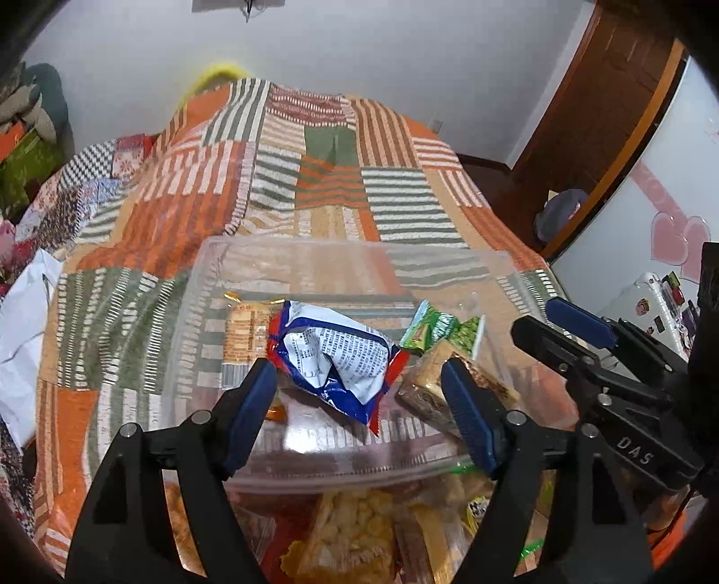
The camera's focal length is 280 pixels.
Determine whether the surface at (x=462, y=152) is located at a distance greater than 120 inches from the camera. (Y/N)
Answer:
N
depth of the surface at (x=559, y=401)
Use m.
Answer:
Approx. 0.223 metres
